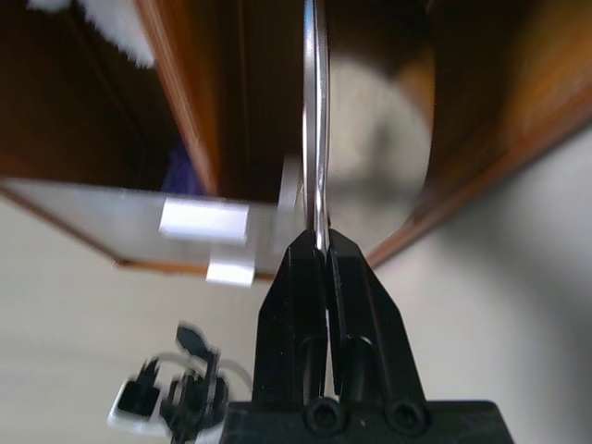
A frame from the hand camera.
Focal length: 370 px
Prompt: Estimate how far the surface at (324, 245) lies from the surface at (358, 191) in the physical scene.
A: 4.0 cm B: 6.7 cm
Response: A

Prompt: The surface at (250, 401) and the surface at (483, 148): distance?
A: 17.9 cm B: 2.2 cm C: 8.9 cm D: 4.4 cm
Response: A

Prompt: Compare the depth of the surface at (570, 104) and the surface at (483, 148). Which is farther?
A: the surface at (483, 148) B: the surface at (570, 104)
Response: A

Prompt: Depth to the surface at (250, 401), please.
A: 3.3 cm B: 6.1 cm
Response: B

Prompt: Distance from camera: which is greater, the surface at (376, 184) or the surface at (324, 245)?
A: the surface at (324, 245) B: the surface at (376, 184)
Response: B

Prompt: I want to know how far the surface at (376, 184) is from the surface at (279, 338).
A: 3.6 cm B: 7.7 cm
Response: B

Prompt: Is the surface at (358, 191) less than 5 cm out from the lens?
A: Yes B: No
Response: B

